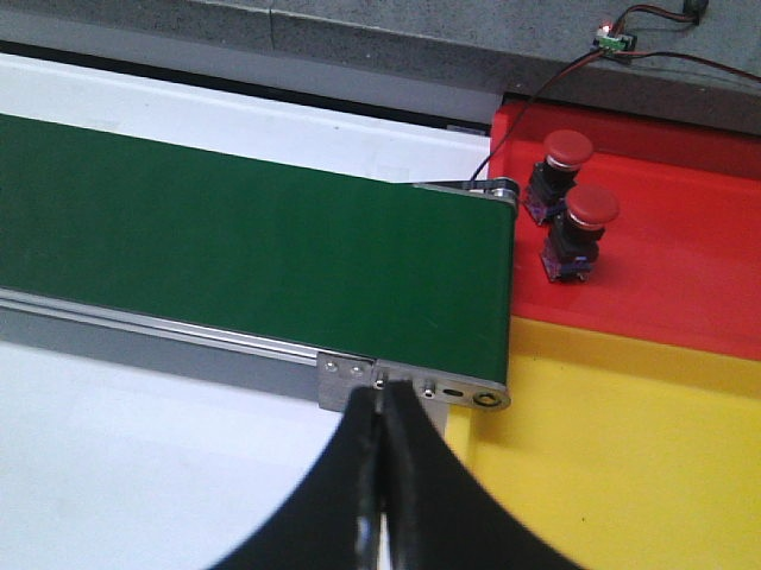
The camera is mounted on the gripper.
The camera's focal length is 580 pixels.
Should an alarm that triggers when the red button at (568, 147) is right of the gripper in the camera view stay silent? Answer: no
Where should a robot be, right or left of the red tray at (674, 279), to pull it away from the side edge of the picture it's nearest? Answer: left
